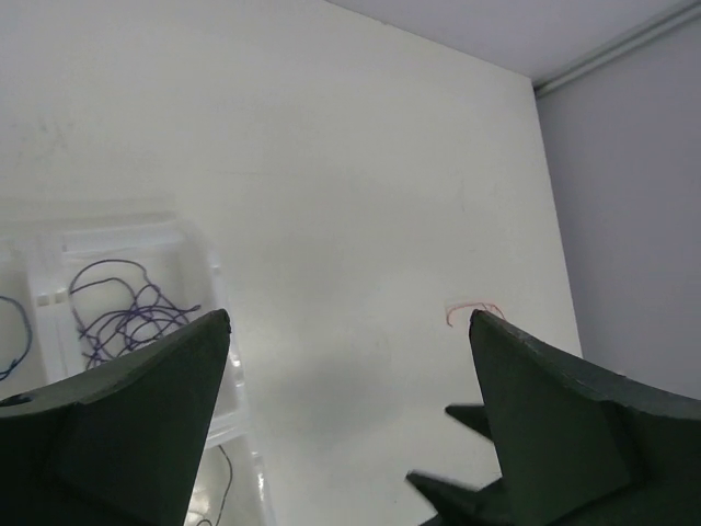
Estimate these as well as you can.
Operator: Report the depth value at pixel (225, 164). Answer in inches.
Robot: About 18.0in.
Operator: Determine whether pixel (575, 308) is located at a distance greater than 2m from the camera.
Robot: no
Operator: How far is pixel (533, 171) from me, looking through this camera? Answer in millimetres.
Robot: 836mm from the camera.
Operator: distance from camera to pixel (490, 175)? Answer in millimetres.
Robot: It's about 745mm away.
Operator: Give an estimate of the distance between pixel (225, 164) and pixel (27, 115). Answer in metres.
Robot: About 0.171m.
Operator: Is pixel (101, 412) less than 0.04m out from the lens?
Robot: no
